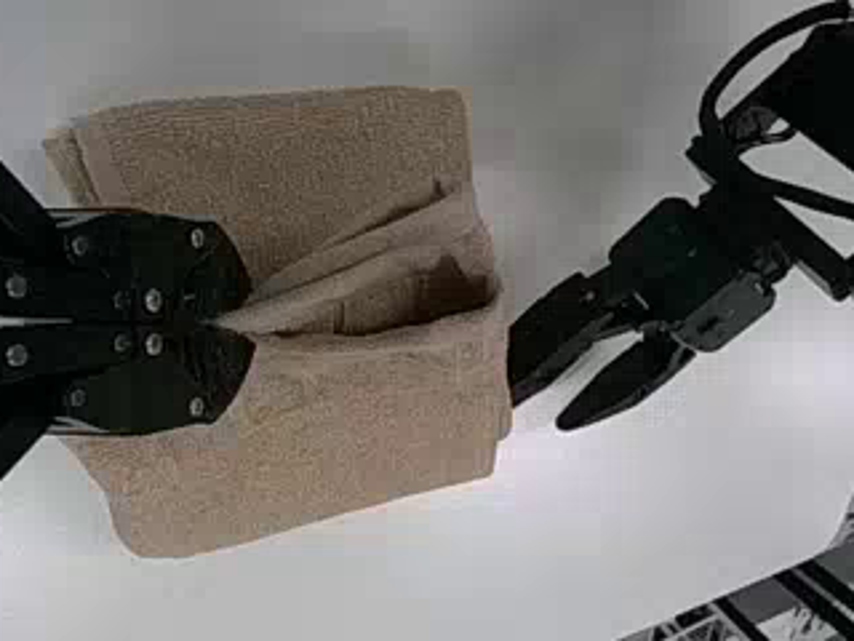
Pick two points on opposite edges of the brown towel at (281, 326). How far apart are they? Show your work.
Actual size ≈ 22.2 cm
Edge pixels: (266, 97), (294, 524)
Apparent size = sqrt((294 - 266)^2 + (524 - 97)^2) = 428 px
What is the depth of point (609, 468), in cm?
45.7
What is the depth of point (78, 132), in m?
0.229
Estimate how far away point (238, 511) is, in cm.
30.7
